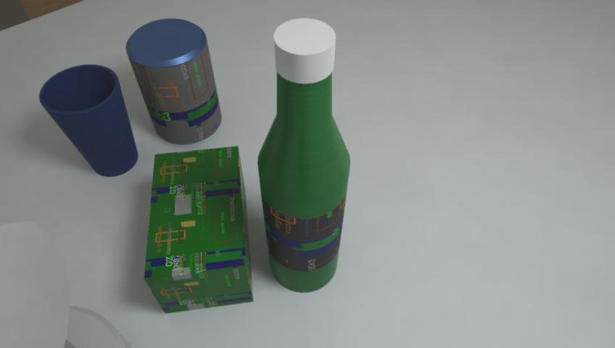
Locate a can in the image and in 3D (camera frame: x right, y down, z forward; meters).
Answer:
[175, 79], at (-0.120, -0.087, 0.410)

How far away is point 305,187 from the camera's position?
267 mm

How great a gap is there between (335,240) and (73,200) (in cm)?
26.9

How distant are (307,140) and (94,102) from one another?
0.29 m

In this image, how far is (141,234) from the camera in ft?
1.35

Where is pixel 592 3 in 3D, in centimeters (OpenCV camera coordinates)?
(42.4, -25.3, 66.6)

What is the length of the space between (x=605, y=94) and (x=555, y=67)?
0.222 feet

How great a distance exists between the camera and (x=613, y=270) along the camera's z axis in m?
0.40

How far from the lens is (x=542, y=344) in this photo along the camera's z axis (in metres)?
0.35

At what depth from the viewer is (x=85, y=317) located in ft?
1.08

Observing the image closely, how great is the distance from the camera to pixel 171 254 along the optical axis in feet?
1.08

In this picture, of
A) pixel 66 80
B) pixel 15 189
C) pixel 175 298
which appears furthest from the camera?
pixel 15 189

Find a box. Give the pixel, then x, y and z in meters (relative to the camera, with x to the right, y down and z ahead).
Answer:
[198,231], at (-0.083, 0.044, 0.341)

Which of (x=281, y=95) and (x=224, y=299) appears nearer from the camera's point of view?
(x=281, y=95)

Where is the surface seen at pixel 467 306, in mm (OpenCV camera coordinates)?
(133, 110, 373)

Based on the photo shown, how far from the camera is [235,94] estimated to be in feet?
1.75

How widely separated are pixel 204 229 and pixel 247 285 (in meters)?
0.06

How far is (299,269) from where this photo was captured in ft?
1.13
